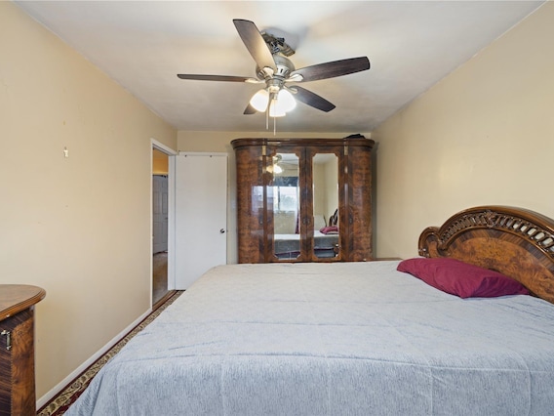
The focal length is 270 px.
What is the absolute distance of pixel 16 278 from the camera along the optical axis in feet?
5.05

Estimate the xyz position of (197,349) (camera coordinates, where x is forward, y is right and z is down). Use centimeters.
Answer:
(98, -28, 51)

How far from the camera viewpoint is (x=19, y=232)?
5.12ft

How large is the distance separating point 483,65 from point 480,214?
106 centimetres

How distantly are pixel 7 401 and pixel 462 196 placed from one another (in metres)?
2.82

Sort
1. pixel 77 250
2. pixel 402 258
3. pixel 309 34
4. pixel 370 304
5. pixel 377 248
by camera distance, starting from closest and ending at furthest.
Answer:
pixel 370 304 → pixel 309 34 → pixel 77 250 → pixel 402 258 → pixel 377 248

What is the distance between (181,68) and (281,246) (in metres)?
2.26

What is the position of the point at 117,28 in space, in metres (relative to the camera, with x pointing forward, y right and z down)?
(1.70, -0.99, -1.12)

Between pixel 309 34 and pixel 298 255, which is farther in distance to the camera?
pixel 298 255

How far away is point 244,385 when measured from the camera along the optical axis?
2.86ft

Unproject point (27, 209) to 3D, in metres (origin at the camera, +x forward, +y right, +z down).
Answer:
(1.61, -1.44, 0.01)

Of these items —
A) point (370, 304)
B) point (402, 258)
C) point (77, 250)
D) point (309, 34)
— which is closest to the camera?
point (370, 304)

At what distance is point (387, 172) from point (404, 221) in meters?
0.75

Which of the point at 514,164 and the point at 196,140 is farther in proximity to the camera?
the point at 196,140

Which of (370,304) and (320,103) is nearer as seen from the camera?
(370,304)

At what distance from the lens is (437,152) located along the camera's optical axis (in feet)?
7.77

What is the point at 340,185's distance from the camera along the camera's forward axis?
3.48m

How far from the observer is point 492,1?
1408 millimetres

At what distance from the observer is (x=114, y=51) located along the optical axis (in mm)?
1961

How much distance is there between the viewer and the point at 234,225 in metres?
4.11

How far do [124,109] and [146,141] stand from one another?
1.70 ft

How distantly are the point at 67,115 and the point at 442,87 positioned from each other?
297cm

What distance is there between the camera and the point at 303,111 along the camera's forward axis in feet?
10.3
